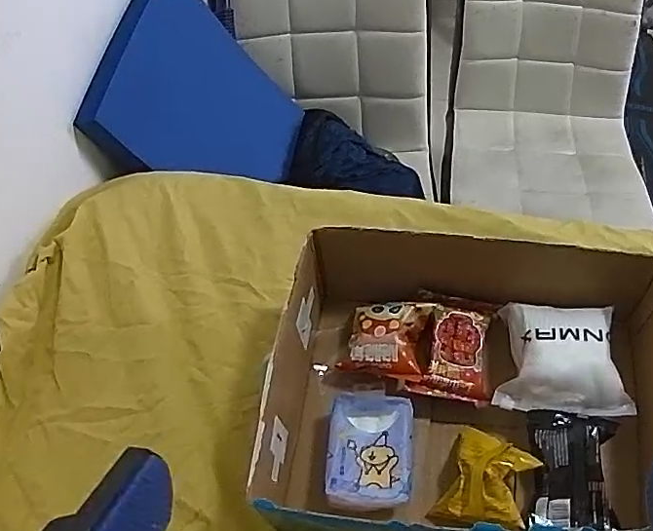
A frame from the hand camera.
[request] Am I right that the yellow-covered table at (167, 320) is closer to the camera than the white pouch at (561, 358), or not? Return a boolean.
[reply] false
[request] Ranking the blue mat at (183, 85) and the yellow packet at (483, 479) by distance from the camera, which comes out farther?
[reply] the blue mat
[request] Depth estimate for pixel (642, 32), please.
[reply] 182.5 centimeters
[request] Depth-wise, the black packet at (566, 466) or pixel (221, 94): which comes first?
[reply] the black packet at (566, 466)
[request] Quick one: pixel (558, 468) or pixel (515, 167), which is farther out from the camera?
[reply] pixel (515, 167)
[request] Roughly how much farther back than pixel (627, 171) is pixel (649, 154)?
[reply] 41.7 centimeters
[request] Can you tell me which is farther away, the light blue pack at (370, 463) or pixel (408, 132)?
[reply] pixel (408, 132)
